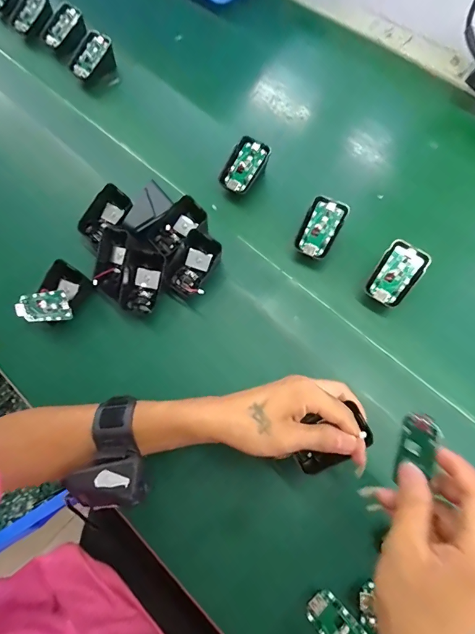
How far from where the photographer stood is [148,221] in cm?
41.5

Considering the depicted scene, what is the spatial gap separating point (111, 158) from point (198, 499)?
572 mm

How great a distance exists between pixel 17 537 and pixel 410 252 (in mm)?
698

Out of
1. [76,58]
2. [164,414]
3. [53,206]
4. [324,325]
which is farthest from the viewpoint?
[53,206]

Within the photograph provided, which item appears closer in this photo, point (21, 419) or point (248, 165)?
point (21, 419)

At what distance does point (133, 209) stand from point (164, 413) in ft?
0.75

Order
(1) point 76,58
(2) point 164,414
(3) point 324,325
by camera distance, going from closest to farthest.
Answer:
(2) point 164,414 → (3) point 324,325 → (1) point 76,58

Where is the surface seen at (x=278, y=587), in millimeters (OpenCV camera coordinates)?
(35, 236, 317)

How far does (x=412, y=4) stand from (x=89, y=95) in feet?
1.88

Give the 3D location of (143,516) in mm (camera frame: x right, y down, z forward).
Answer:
(-85, 180, 330)

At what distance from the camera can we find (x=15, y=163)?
1.04 m

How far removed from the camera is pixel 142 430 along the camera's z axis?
31.0cm

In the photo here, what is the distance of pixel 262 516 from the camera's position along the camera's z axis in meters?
0.34

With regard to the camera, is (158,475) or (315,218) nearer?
(158,475)

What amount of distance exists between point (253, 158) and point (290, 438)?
0.34m

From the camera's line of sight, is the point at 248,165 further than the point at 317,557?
Yes

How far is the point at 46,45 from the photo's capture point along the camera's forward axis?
585 millimetres

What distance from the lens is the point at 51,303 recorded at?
0.39 metres

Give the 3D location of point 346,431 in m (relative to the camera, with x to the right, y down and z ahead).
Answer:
(0.089, 0.094, 0.298)

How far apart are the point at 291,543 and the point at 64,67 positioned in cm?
71.1

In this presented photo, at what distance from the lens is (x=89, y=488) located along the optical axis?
0.30m

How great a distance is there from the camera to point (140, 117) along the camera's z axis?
2.243 ft

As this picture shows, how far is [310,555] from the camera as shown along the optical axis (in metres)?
0.32
